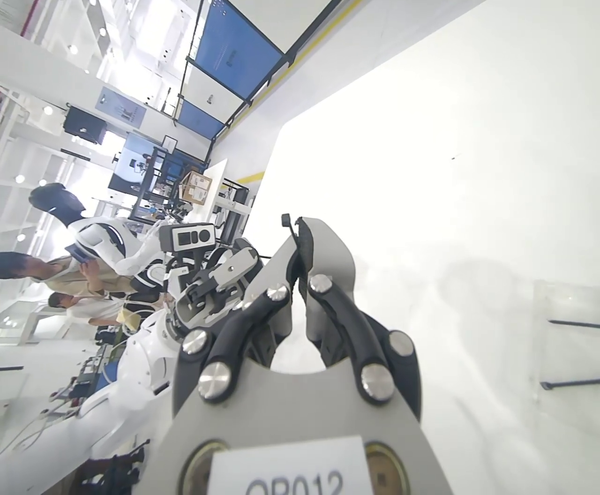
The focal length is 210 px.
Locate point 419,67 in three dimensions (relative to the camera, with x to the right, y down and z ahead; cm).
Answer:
(16.5, -26.1, 33.1)

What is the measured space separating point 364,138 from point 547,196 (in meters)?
0.268

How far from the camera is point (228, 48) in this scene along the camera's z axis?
253.3 centimetres

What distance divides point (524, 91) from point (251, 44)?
3.172 metres

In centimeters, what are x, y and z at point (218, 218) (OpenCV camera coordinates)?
(-123.0, -17.1, 263.9)

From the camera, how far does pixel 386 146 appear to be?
1.100 feet

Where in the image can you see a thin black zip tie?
(286, 221)

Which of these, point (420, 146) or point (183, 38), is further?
point (183, 38)

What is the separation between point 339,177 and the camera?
0.401m

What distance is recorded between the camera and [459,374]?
0.190m

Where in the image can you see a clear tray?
[562,300]

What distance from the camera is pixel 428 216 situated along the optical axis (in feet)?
0.834

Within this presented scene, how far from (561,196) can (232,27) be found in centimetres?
325.4

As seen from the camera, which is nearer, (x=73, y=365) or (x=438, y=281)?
(x=438, y=281)

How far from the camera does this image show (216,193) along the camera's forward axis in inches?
56.63

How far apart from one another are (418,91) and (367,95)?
0.118m

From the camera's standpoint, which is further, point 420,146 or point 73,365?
point 73,365

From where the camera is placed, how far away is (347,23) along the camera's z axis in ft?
6.002

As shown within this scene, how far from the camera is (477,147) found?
0.760ft
